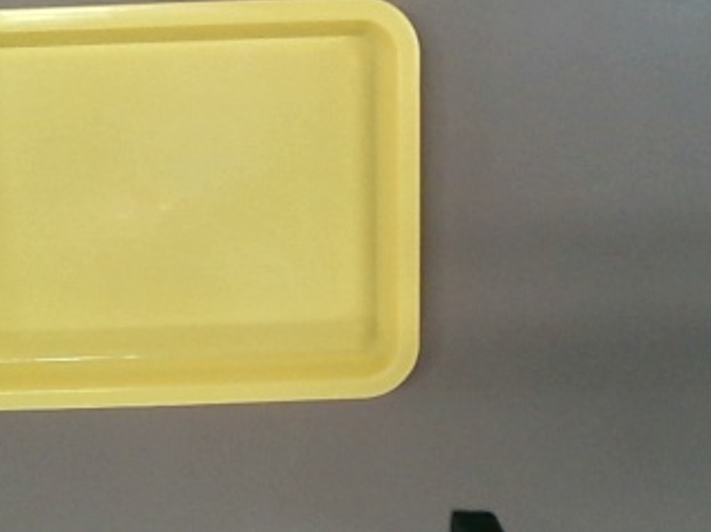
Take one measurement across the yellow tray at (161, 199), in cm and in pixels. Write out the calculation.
True span ≈ 26.4 cm
Edges: (151, 6), (165, 402)
Span in pixels = √((165 − 151)² + (402 − 6)²) = 396 px
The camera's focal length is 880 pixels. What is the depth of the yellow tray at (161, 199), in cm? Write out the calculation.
Distance from the camera = focal length × true span / span in pixels = 880 × 26.4 / 396 = 58.7 cm
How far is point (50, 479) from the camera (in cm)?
63.2
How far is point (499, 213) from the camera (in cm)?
59.2
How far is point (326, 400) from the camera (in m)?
0.619
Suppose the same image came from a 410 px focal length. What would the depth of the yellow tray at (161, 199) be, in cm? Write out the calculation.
Distance from the camera = focal length × true span / span in pixels = 410 × 26.4 / 396 = 27.3 cm
